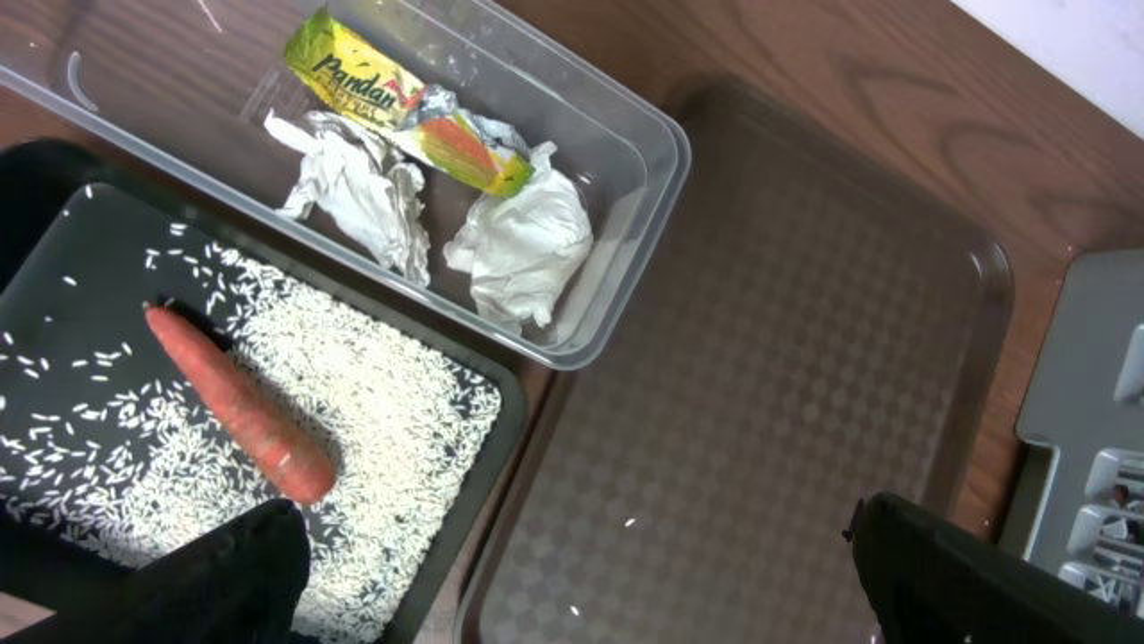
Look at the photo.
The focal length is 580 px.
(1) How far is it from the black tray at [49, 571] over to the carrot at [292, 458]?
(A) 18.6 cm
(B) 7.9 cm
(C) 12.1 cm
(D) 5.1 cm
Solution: C
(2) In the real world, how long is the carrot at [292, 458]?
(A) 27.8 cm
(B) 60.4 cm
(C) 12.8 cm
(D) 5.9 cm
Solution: C
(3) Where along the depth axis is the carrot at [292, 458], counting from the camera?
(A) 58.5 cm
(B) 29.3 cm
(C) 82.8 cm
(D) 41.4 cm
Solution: B
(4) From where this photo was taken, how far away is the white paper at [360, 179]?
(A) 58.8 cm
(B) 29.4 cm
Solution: B
